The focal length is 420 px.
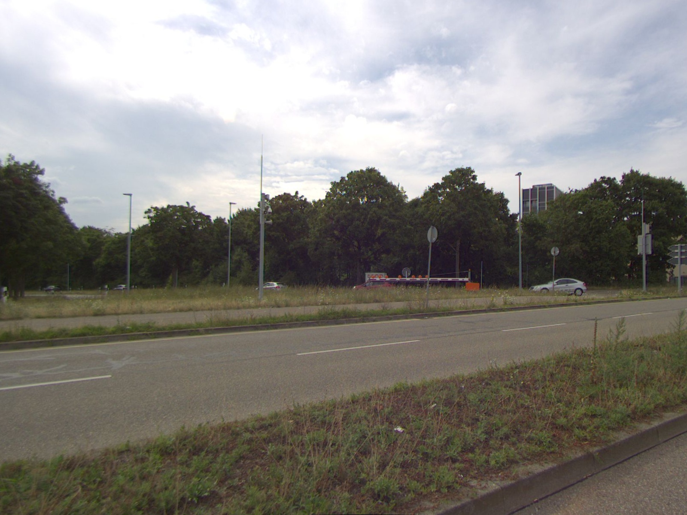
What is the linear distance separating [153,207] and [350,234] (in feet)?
63.7

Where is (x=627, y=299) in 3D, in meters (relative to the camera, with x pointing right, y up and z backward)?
(14.55, -2.07, -20.87)

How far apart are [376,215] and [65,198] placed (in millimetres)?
31233

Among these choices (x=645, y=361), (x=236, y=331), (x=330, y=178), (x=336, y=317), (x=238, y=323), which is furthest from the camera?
(x=330, y=178)

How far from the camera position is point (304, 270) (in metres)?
53.7

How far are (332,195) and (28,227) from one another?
26084 millimetres

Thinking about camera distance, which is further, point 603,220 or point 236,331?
point 603,220

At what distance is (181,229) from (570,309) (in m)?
36.2

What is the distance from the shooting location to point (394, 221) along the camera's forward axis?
4157 cm

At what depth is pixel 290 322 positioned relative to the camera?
12.2 metres

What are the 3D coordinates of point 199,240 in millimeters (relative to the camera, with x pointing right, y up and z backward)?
(-14403, 1583, -43380)

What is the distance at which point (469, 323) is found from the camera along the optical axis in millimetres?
11801

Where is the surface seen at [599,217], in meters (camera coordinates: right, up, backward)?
(25.56, 3.84, -40.94)

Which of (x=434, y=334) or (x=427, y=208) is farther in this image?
(x=427, y=208)

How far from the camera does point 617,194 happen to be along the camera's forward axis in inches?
1798

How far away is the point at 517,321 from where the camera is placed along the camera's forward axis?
39.9 ft

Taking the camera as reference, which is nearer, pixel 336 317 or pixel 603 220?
pixel 336 317

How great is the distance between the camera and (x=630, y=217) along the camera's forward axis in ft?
144

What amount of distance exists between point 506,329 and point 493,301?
7.97 metres

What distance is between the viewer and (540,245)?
43528 millimetres

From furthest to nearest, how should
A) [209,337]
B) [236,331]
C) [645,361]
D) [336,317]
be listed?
[336,317]
[236,331]
[209,337]
[645,361]

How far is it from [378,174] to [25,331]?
3662 centimetres

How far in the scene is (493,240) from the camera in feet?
148
